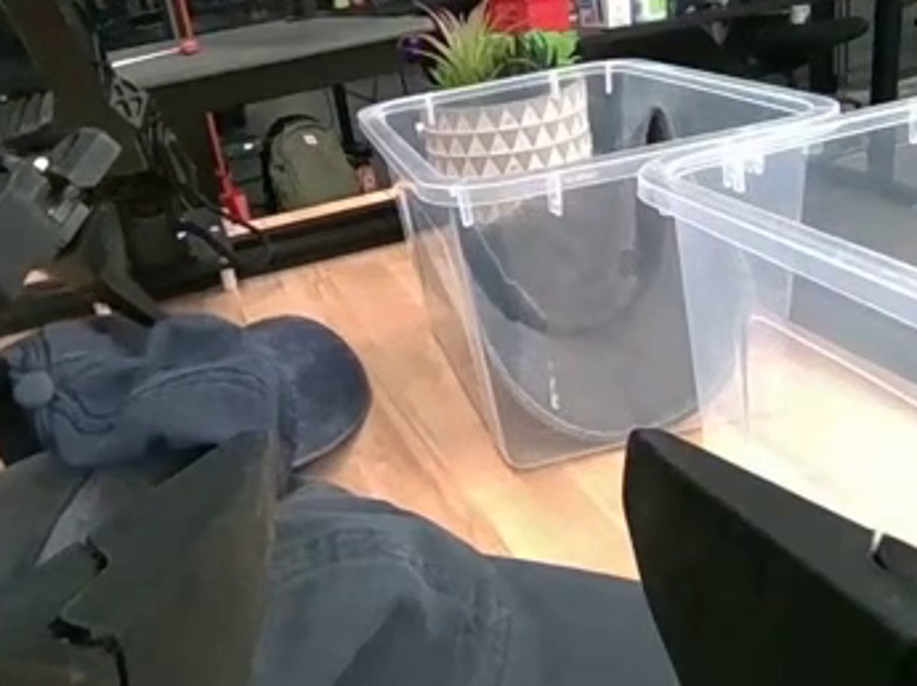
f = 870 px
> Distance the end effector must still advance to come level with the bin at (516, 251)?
Something like 26.7 cm.
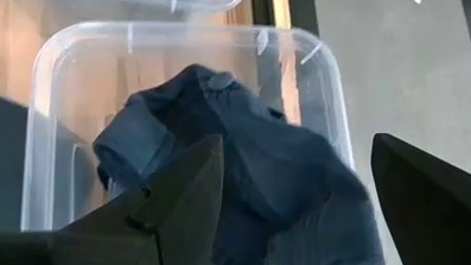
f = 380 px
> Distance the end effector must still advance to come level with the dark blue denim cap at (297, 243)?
Something like 6.9 cm.
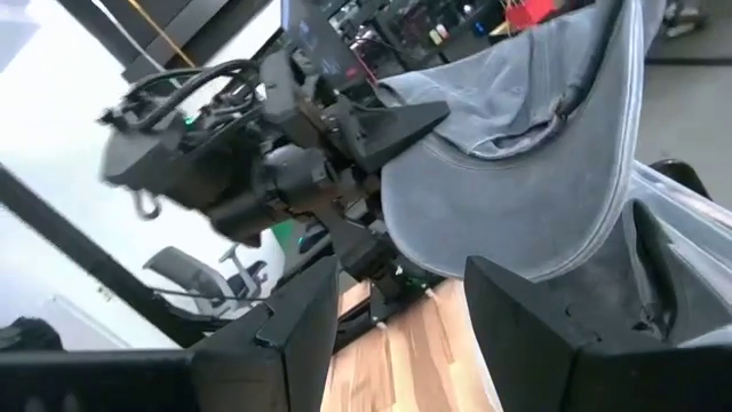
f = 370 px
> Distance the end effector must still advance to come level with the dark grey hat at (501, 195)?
Something like 11.6 cm.
